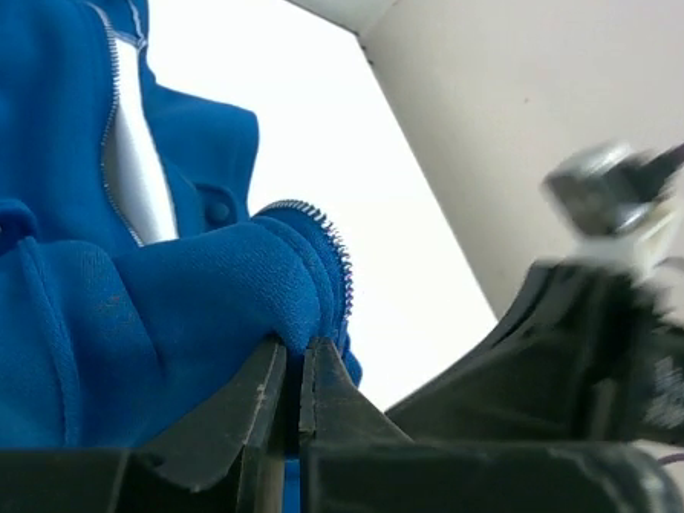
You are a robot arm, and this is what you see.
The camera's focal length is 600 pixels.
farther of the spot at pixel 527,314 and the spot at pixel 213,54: spot at pixel 213,54
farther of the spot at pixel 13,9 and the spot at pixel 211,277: spot at pixel 13,9
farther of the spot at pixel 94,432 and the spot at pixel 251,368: spot at pixel 94,432
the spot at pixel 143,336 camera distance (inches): 5.5
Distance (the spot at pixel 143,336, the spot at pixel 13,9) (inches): 8.4
